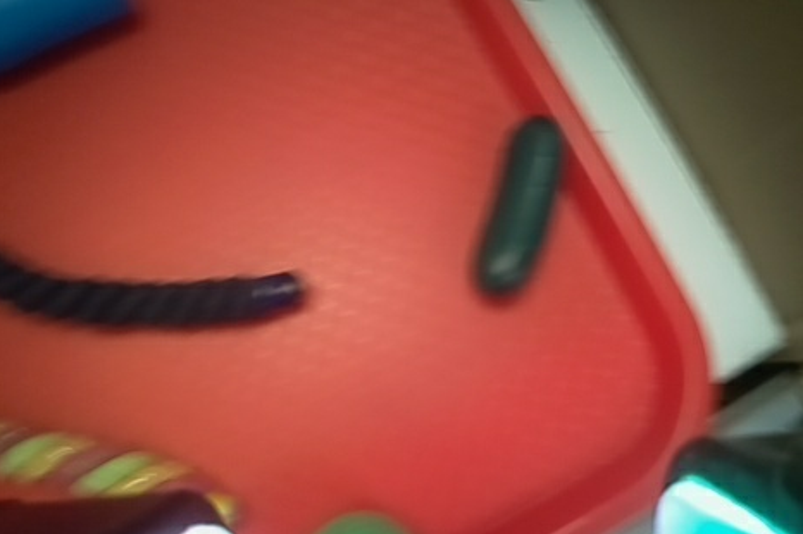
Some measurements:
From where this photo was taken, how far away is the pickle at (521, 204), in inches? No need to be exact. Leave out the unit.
8
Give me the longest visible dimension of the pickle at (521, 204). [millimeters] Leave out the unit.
69
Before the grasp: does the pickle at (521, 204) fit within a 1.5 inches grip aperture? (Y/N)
Y
